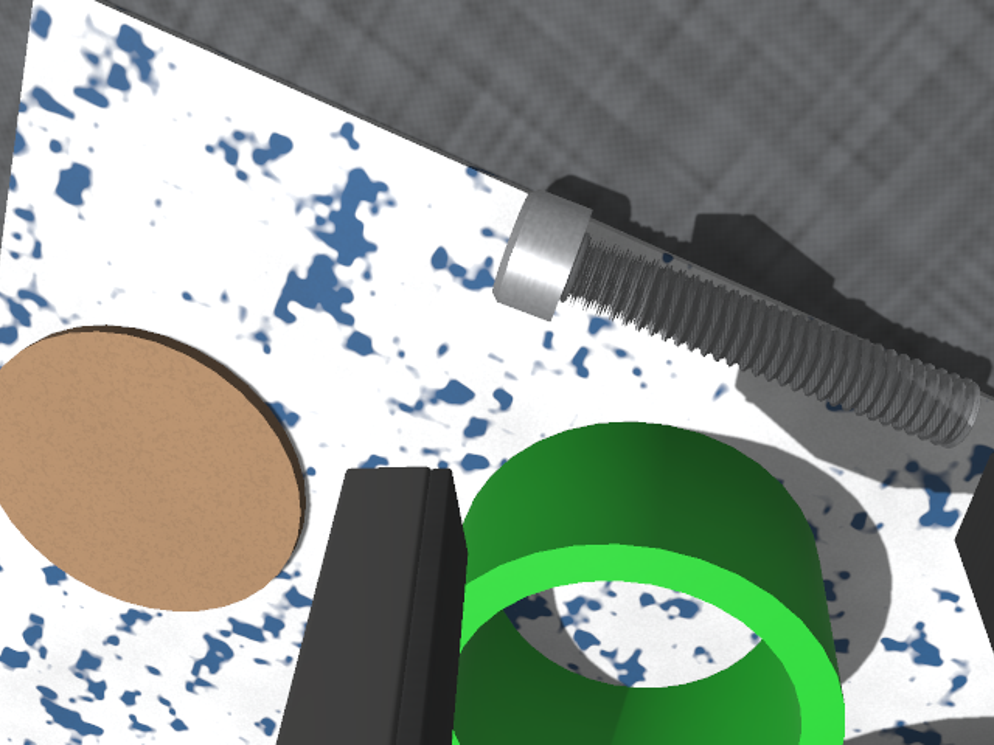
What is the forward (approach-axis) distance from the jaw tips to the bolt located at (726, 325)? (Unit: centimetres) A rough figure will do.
Approximately 7 centimetres.
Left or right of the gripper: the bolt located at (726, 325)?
Right.
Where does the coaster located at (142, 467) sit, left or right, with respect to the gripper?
Left.
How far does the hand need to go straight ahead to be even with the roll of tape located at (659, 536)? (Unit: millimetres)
Approximately 40 millimetres.
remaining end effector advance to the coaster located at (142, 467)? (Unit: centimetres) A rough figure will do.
Approximately 9 centimetres.
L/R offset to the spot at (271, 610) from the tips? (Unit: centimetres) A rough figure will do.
Left 10 centimetres.
